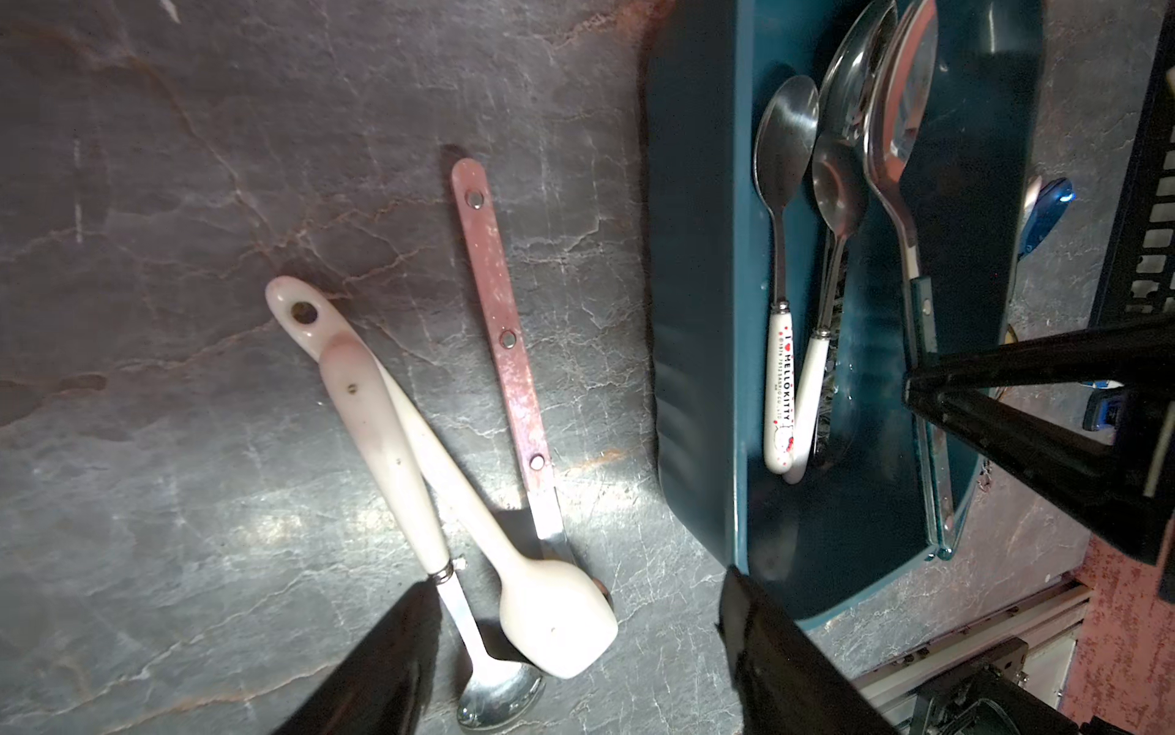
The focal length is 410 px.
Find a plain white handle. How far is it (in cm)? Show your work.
Location: (809, 386)
Endpoints: (793, 484), (818, 337)
Size in pixels = sqrt((818 - 793)^2 + (484 - 337)^2) = 149 px
Actual size: about 7.7 cm
Distance = focal length * actual size / size in pixels = 410 * 7.7 / 149 = 21.2 cm
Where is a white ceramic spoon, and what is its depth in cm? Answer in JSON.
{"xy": [557, 616], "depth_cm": 15.8}
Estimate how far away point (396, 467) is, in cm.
13.5
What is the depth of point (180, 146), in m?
0.11
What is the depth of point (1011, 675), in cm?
44.2
